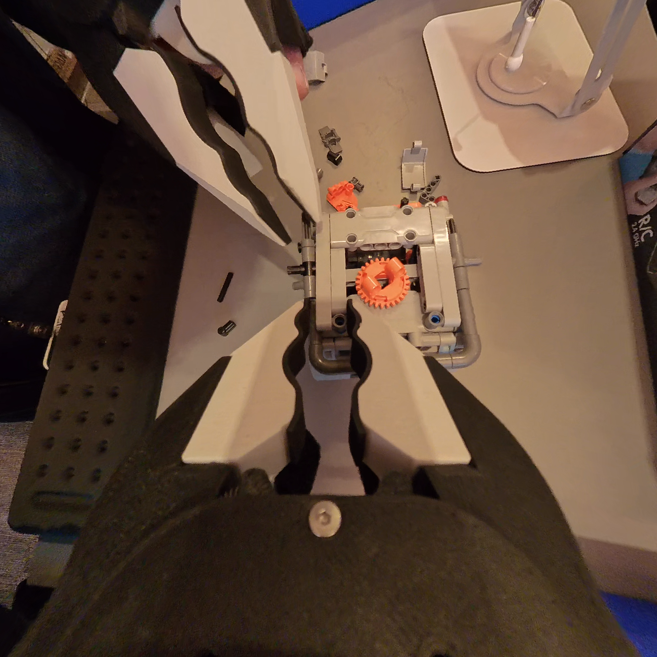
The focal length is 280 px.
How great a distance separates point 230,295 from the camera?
0.885 ft

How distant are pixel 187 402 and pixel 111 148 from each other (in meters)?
0.367

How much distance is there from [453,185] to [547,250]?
108 millimetres

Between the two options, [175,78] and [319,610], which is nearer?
[319,610]

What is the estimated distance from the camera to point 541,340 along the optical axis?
0.235 meters

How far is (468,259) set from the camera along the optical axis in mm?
154

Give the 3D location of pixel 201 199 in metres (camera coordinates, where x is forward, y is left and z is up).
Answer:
(0.300, 0.138, 0.141)

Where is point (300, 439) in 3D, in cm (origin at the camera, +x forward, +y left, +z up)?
(7.5, 0.8, -3.0)

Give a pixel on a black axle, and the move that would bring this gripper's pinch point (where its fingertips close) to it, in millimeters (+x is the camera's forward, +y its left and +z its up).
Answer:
(224, 286), offset (116, 101, 26)

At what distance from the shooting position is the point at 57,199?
25.5 cm

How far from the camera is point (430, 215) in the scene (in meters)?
0.154

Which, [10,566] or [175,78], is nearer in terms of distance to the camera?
[175,78]

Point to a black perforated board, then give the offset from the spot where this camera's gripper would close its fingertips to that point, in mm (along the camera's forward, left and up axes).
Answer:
[89,320], offset (100, 220, -7)

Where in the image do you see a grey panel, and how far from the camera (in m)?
[412, 163], 0.287 m

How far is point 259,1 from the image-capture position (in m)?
0.100

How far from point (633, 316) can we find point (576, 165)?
0.156 metres

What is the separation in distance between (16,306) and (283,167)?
0.280 metres

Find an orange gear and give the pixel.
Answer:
(381, 281)

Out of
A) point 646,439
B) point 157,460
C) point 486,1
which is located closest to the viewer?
point 157,460

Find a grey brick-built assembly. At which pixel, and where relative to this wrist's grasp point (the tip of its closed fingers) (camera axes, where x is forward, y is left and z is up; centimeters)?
(380, 231), offset (0.0, -2.8, 3.9)

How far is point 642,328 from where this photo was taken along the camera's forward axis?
0.230 meters

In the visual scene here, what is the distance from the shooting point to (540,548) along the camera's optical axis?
49 mm

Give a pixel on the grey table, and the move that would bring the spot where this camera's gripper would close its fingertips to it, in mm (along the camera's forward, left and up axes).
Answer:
[533,320], offset (88, -178, -8)
